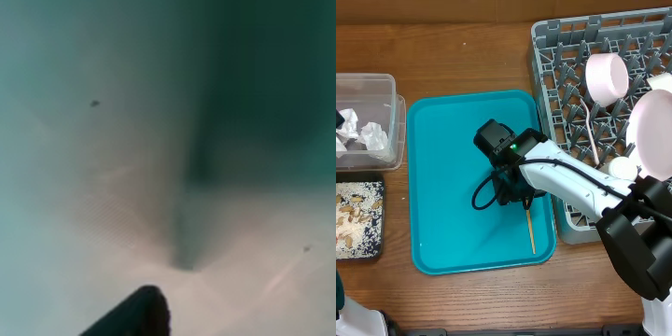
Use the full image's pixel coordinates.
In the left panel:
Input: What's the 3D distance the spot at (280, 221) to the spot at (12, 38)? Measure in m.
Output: 0.056 m
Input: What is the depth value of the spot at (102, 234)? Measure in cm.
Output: 11.2 cm
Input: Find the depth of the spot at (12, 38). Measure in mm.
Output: 99 mm
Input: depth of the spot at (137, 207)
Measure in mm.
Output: 108 mm
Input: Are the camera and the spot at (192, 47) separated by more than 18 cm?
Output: no
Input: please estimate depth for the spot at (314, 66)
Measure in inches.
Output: 3.5 in
